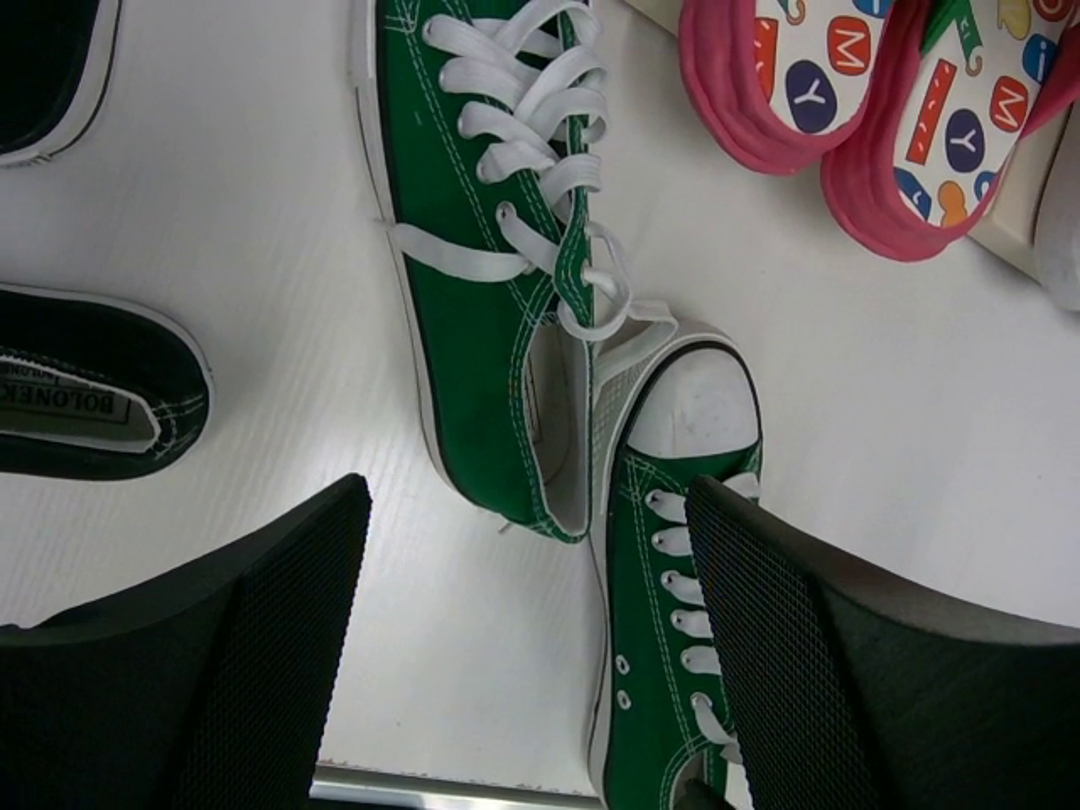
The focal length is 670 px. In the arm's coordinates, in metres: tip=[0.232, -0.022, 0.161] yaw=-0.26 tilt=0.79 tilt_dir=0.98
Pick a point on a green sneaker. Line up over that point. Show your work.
Green sneaker: at (481, 105)
Going straight down, the gripper lands at: (430, 412)
Gap right in the picture ≈ 0.012 m
Gap up in the picture ≈ 0.108 m
Picture right, in the arm's axes = (cos(yaw), sin(yaw)) = (cos(-0.26), sin(-0.26)) = (0.966, -0.257)
Picture up, in the arm's axes = (-sin(yaw), cos(yaw)) = (0.257, 0.966)
Move = gap right × picture right + gap up × picture up = 0.012 × (0.966, -0.257) + 0.108 × (0.257, 0.966) = (0.039, 0.101) m
Goal = tip + move = (0.232, -0.022) + (0.039, 0.101) = (0.271, 0.079) m
Length of the move = √(0.039² + 0.101²) = 0.108 m
Lined up to begin with (within 0.02 m)? 0.108 ≥ 0.02, so no
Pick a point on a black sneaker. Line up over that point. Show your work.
Black sneaker: at (88, 361)
Going straight down, the gripper lands at: (430, 412)
Gap right in the picture ≈ -0.109 m
Gap up in the picture ≈ 0.024 m
Picture right, in the arm's axes = (cos(yaw), sin(yaw)) = (cos(-0.26), sin(-0.26)) = (0.966, -0.257)
Picture up, in the arm's axes = (-sin(yaw), cos(yaw)) = (0.257, 0.966)
Move = gap right × picture right + gap up × picture up = -0.109 × (0.966, -0.257) + 0.024 × (0.257, 0.966) = (-0.099, 0.051) m
Goal = tip + move = (0.232, -0.022) + (-0.099, 0.051) = (0.133, 0.029) m
Length of the move = √((-0.099)² + 0.051²) = 0.111 m
Lined up to begin with (within 0.02 m)? 0.111 ≥ 0.02, so no
